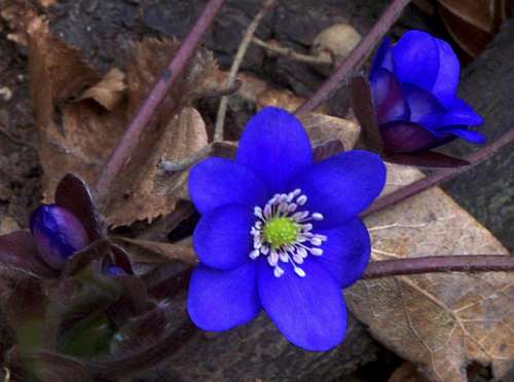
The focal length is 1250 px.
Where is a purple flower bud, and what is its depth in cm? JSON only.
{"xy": [419, 94], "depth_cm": 15.0}
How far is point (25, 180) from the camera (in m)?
0.181
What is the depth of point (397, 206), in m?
0.172
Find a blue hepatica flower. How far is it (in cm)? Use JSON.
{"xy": [281, 233], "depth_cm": 14.4}
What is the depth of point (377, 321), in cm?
16.9
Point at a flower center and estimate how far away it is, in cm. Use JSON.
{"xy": [286, 232], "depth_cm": 14.5}
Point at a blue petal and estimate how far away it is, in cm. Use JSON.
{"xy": [341, 186], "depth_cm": 13.9}
